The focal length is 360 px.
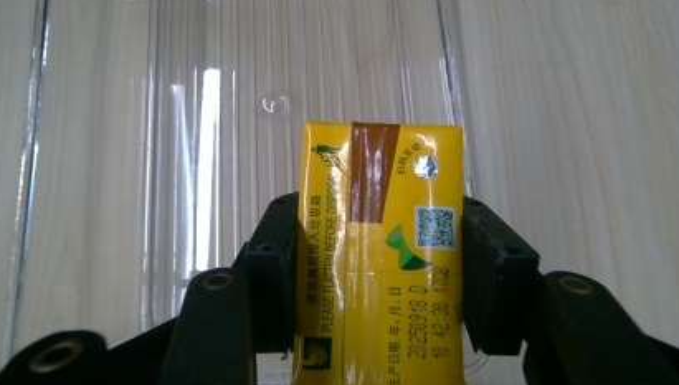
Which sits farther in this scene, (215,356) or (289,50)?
(289,50)

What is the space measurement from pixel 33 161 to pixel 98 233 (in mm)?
60

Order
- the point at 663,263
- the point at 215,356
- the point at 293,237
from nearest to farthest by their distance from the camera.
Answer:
the point at 215,356, the point at 293,237, the point at 663,263

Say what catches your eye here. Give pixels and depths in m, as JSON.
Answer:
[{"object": "juice box", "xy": [380, 268], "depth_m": 0.079}]

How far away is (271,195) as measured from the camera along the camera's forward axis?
0.660ft

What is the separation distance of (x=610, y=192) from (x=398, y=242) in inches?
7.30

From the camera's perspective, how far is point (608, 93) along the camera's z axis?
0.212m

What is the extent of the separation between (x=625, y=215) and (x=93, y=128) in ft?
1.011

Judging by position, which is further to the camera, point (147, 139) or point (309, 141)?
point (147, 139)

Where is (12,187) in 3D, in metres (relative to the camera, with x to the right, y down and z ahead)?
(-0.187, -0.003, 0.203)

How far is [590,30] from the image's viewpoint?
0.220 m

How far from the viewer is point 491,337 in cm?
7.1

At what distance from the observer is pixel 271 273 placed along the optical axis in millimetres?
69

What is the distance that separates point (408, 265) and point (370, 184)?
0.020 metres

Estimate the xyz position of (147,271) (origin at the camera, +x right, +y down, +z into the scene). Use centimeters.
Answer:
(-10.4, 4.3, 19.4)

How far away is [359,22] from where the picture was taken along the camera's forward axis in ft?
0.723

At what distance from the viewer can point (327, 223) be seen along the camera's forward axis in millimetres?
82

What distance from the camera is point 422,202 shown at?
82 millimetres
